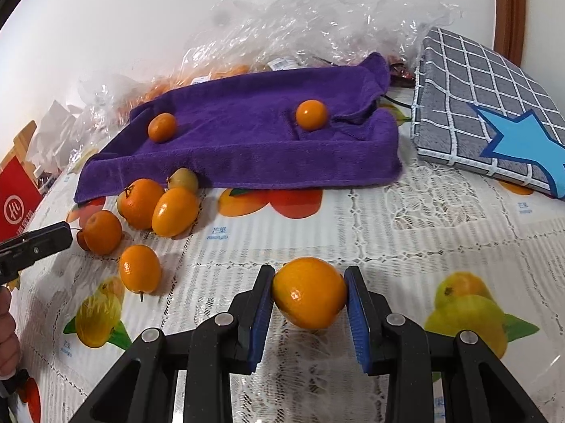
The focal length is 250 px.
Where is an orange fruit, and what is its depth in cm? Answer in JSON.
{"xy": [308, 289], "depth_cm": 9.9}
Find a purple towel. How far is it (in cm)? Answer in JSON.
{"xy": [239, 135], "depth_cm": 25.6}
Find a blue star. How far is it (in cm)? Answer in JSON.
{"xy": [509, 144], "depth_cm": 17.8}
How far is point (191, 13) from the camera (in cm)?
35.1
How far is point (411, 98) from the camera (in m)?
0.299
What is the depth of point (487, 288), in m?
0.117
